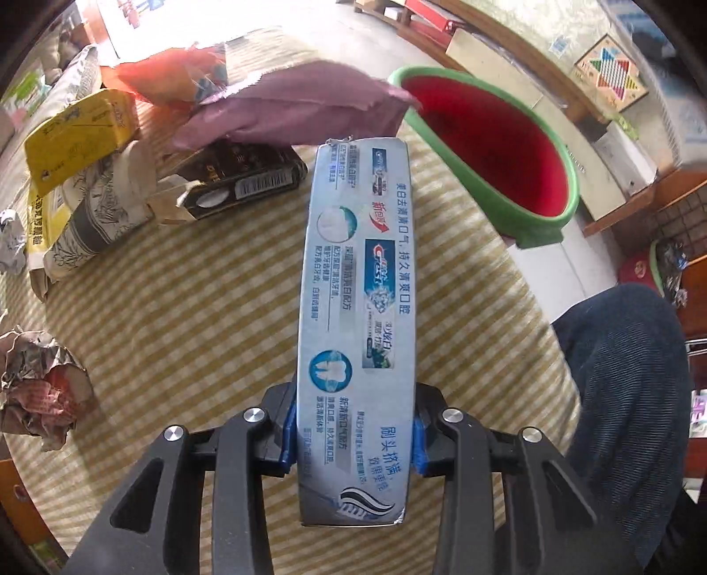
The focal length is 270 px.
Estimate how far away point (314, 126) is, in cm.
11.2
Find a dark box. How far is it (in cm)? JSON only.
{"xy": [238, 177], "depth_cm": 11.8}
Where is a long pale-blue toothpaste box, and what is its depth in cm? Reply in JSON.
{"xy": [355, 309], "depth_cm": 8.8}
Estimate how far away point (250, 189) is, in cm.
12.7
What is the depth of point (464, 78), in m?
0.25
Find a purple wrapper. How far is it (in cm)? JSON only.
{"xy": [291, 106], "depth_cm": 10.6}
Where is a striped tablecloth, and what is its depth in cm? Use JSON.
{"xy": [185, 309], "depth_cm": 12.3}
